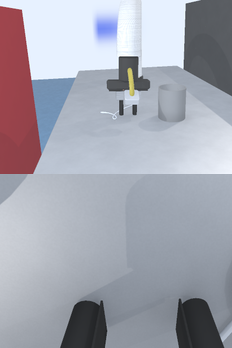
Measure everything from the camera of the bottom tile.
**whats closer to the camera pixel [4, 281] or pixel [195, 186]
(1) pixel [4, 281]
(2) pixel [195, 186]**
(2)

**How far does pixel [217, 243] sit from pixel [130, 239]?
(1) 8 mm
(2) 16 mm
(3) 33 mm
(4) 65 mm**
(3)

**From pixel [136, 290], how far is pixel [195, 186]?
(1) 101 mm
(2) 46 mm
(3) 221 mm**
(2)

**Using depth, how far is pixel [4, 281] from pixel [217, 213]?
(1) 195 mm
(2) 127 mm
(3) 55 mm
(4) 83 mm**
(4)

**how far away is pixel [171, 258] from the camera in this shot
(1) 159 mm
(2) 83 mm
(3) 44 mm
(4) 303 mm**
(2)

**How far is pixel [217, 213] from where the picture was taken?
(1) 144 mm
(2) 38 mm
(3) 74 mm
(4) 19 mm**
(3)

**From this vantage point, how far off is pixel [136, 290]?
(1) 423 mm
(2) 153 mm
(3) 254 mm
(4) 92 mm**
(4)

